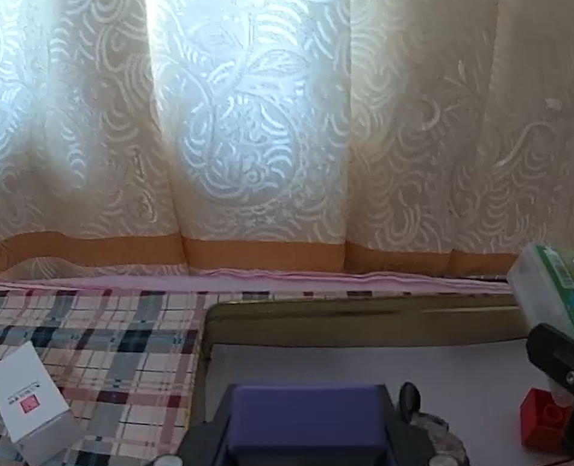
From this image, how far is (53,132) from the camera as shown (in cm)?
26.1

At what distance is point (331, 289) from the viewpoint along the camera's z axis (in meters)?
0.302

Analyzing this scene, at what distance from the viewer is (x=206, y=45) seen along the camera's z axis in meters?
0.234

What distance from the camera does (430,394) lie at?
19.8cm

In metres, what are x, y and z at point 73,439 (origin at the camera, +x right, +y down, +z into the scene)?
(-0.124, 0.109, 0.159)

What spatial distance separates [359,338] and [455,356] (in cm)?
7.3

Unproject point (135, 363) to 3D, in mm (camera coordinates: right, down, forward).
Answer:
(-103, 84, 221)

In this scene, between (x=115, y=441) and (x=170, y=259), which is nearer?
(x=115, y=441)

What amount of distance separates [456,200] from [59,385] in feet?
1.127

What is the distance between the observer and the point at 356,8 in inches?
9.82

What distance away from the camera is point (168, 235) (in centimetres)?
31.3

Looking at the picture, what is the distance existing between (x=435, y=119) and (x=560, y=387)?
0.729 feet

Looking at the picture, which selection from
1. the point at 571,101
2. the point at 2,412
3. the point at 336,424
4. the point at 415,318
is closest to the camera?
the point at 336,424

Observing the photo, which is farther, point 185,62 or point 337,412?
point 185,62

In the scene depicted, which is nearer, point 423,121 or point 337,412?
point 337,412

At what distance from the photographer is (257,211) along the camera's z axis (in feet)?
0.984

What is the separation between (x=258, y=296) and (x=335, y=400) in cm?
21.0

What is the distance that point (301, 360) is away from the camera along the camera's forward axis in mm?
216

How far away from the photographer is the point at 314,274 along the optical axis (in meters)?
0.324

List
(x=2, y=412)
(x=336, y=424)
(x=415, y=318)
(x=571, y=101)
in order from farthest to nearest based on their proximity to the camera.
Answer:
1. (x=571, y=101)
2. (x=415, y=318)
3. (x=2, y=412)
4. (x=336, y=424)

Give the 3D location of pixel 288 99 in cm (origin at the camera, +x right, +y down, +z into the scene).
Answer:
(0.0, -9.6, 25.1)

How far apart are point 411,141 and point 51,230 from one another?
340 mm

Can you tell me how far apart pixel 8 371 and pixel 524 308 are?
29.5cm
